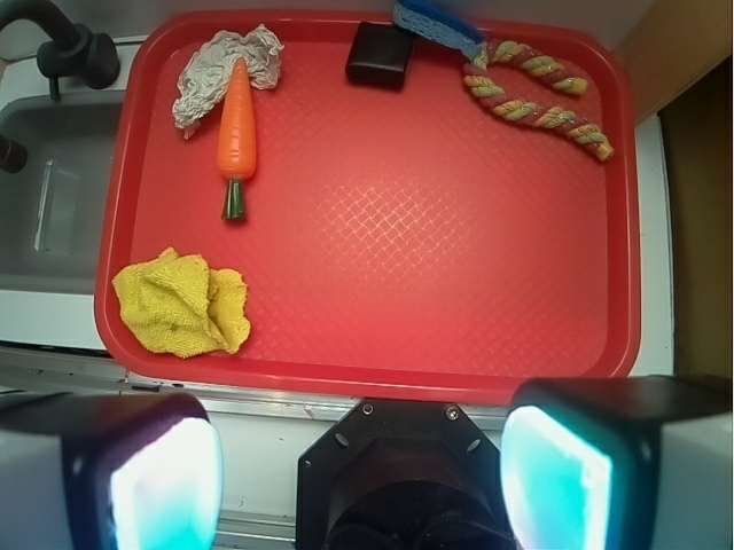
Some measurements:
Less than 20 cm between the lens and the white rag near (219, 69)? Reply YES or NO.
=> NO.
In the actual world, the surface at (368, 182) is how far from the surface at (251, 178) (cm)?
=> 9.5 cm.
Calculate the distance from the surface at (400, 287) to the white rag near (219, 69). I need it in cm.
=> 23.0 cm.
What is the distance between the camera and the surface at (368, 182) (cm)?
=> 30.4 cm.
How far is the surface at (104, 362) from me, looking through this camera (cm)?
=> 30.4 cm.
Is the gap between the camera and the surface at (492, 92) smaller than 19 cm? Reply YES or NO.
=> NO.
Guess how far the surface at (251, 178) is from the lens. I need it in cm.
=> 30.7 cm.
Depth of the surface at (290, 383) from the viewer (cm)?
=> 27.6 cm.
